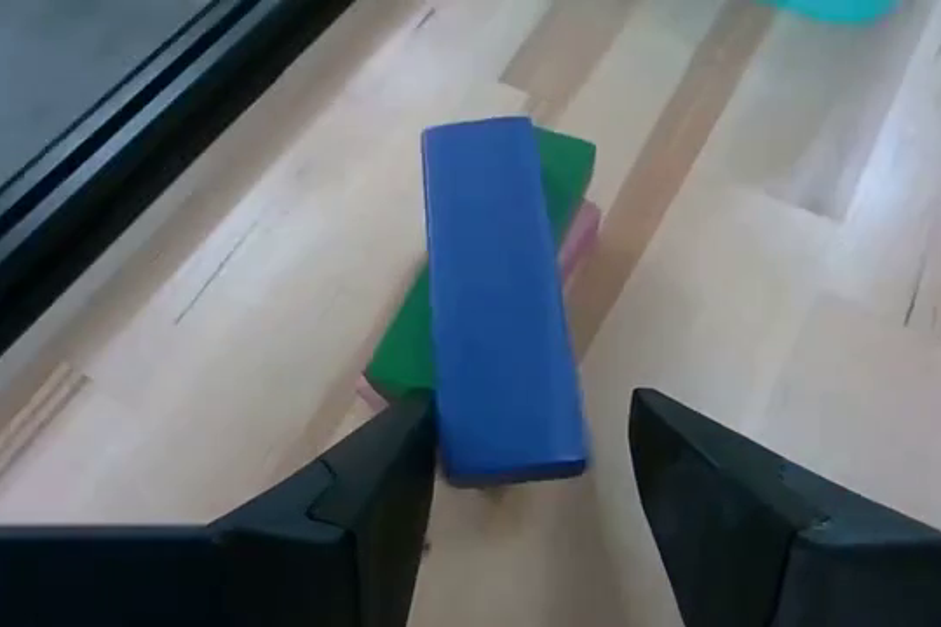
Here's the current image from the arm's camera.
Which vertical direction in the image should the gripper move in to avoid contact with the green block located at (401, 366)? down
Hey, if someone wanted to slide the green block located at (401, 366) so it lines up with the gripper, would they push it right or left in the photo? right
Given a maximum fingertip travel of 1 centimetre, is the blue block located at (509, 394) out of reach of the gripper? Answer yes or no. Yes.
